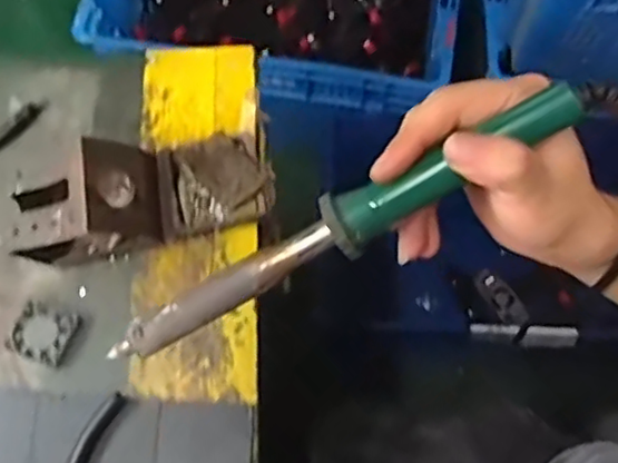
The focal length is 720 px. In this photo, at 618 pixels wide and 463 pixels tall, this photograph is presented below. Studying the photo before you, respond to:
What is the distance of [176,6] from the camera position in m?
1.275

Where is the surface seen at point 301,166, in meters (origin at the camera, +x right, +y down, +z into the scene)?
(-0.013, -0.107, 1.191)

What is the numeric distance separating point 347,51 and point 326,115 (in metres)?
0.131

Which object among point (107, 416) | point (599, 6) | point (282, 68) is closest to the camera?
point (107, 416)

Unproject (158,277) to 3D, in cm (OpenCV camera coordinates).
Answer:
(-11.1, 3.4, 54.0)

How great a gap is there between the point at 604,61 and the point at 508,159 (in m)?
0.818

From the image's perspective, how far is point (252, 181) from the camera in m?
0.550

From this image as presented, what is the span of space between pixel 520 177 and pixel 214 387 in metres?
0.288

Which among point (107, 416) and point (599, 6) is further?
point (599, 6)

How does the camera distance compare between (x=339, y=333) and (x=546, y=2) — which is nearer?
(x=546, y=2)

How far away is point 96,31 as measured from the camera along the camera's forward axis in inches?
45.43

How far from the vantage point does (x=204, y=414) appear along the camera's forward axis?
50.5cm

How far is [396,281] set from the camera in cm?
129.6

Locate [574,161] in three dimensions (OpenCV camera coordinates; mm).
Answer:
(128, -34, 344)

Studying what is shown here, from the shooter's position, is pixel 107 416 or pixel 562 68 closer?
pixel 107 416

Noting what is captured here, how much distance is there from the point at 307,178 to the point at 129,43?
363 mm

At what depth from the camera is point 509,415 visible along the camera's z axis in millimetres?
603

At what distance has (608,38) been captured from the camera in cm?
97.2

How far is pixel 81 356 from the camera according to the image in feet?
1.700

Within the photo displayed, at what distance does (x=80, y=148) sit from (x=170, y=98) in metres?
0.127

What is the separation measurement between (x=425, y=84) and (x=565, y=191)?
792mm

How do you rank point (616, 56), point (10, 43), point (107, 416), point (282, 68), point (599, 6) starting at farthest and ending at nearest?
1. point (10, 43)
2. point (282, 68)
3. point (616, 56)
4. point (599, 6)
5. point (107, 416)

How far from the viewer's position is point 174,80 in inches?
23.68
